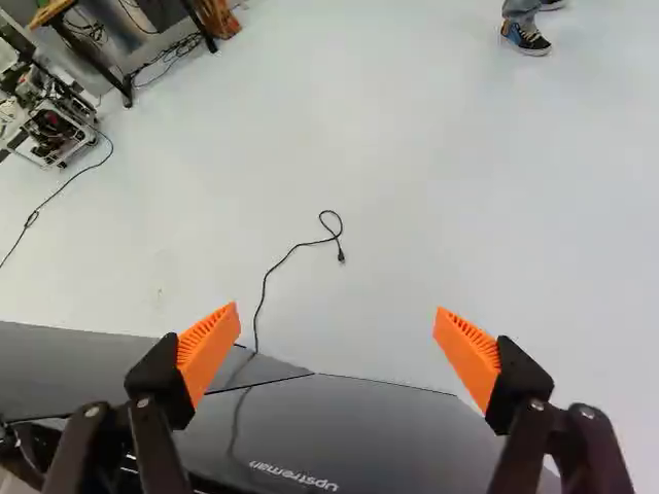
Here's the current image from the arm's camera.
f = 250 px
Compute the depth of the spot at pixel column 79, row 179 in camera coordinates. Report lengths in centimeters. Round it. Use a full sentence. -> The distance from the camera to the spot at pixel column 79, row 179 is 186 centimeters.
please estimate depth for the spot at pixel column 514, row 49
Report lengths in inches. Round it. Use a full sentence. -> The estimated depth of the spot at pixel column 514, row 49 from the camera is 51 inches.
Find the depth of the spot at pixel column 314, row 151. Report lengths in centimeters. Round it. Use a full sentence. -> The spot at pixel column 314, row 151 lies at roughly 136 centimeters from the camera.
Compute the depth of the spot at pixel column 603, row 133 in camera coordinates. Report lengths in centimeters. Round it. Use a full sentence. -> Seen from the camera, the spot at pixel column 603, row 133 lies at a depth of 101 centimeters.
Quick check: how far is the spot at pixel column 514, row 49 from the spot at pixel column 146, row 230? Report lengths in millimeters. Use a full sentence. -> Measured in 3D, the distance from the spot at pixel column 514, row 49 to the spot at pixel column 146, row 230 is 2306 millimeters.
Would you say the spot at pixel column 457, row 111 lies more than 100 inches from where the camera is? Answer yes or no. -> No.
